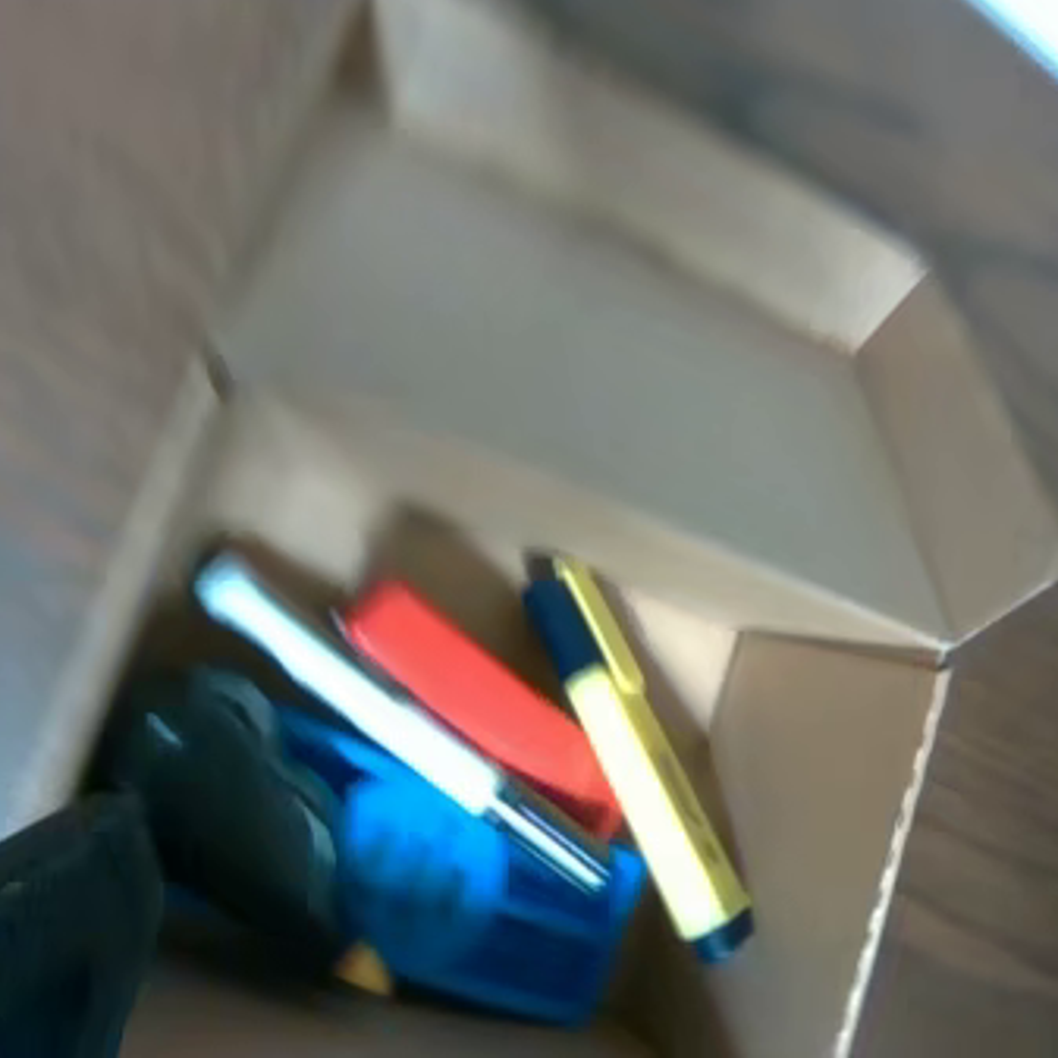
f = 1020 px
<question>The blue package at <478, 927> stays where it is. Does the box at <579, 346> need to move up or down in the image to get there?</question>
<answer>Down.</answer>
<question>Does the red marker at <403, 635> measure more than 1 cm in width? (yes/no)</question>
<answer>Yes.</answer>
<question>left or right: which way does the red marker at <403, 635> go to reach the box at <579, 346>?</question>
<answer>Right.</answer>
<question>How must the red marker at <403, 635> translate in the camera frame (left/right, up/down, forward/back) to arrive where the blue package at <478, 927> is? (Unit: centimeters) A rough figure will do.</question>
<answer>Right 2 cm, down 8 cm and forward 2 cm.</answer>
